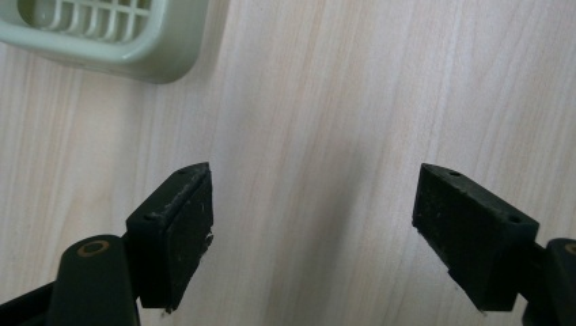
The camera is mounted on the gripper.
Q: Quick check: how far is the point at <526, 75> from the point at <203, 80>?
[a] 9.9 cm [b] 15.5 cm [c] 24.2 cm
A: [b] 15.5 cm
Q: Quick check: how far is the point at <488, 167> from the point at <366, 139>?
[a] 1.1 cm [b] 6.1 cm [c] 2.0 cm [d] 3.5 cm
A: [b] 6.1 cm
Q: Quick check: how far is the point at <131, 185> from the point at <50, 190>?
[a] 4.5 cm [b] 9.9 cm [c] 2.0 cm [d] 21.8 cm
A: [a] 4.5 cm
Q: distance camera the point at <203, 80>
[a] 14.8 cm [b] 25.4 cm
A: [a] 14.8 cm
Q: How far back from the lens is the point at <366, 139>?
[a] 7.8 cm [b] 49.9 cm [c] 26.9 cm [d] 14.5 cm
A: [d] 14.5 cm
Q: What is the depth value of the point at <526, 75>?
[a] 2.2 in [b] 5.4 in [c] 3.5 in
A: [b] 5.4 in
